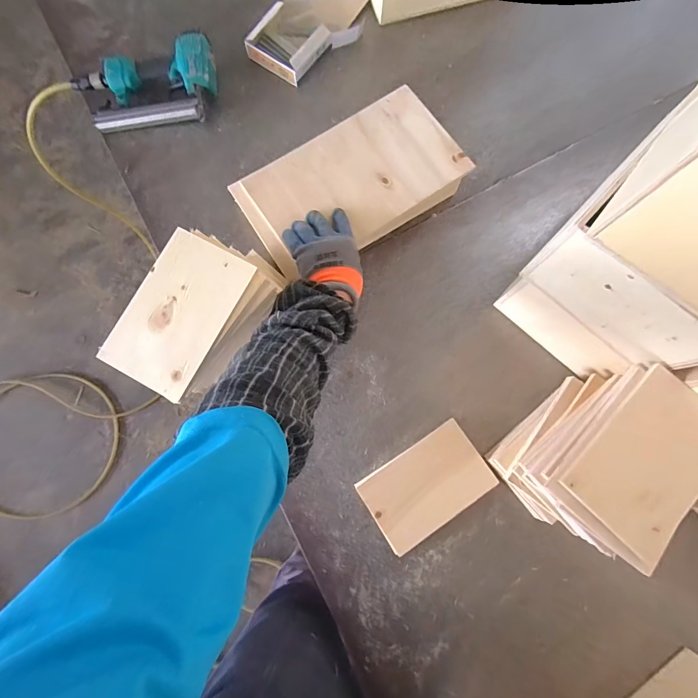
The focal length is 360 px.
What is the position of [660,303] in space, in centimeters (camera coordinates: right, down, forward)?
(32.3, -4.7, 37.0)

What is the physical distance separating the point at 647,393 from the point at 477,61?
2.386ft

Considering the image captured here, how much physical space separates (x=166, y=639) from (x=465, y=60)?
3.209ft

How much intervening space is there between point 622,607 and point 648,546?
0.219 metres

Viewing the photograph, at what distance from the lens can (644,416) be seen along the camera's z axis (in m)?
0.393

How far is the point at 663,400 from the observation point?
1.298 ft

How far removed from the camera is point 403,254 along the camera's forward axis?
25.15 inches

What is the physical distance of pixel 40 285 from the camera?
1.457 metres

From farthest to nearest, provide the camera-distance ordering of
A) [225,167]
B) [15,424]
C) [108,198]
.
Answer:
[108,198] > [15,424] > [225,167]

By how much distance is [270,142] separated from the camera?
2.284 feet

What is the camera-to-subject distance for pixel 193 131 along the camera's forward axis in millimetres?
678

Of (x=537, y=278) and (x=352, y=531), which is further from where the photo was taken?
(x=352, y=531)

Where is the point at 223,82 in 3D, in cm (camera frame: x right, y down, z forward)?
(-24.8, -52.4, 70.1)

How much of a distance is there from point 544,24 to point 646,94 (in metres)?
0.261

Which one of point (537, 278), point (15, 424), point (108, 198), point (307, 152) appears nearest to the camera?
point (537, 278)

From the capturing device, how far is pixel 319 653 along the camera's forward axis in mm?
573

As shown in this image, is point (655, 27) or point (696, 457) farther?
point (655, 27)

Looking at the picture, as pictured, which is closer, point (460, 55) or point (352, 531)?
point (352, 531)

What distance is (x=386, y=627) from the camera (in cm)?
52.5

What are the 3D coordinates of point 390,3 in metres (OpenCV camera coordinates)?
(0.084, -0.699, 0.720)

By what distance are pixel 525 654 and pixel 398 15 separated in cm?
115.5

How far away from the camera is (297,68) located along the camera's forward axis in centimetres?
68.4

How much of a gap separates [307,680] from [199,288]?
1.851ft
